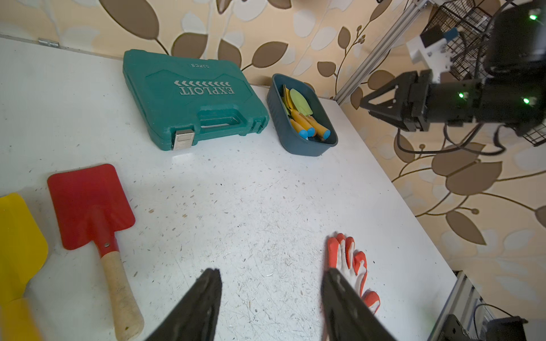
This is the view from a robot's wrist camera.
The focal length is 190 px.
If someone blew on the red shovel at 93,212 from the side facing away from the middle of the photo, which way would it drift in the image, left or right? Return JSON.
Answer:
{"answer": "right"}
Of right or left, which half of the picture contains the red shovel at 93,212? Return JSON.
Answer:
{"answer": "left"}
